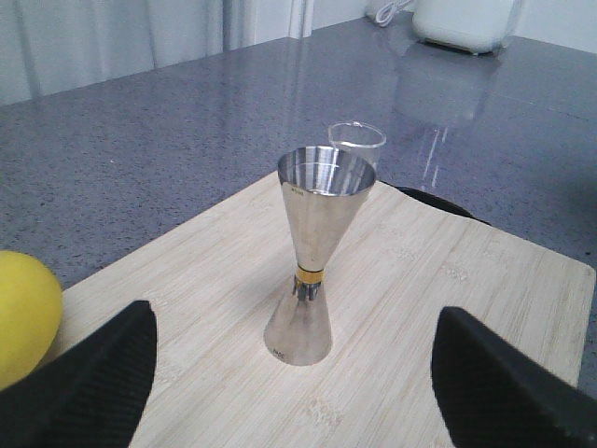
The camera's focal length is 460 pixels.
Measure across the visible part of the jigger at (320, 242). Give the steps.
Actual span: about 12.4 cm
Edges: (310, 364), (328, 147)
Apparent span = sqrt((328 - 310)^2 + (364 - 147)^2) = 218 px
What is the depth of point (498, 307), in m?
0.318
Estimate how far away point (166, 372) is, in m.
0.245
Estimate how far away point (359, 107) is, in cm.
66.4
